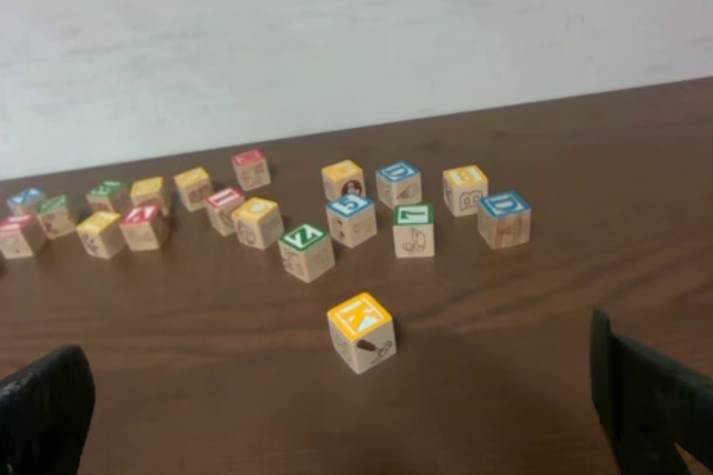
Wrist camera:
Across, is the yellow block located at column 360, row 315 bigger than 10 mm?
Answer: yes
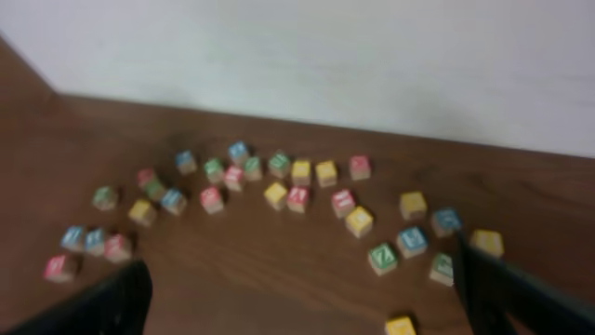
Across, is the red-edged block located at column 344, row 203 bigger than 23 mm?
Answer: yes
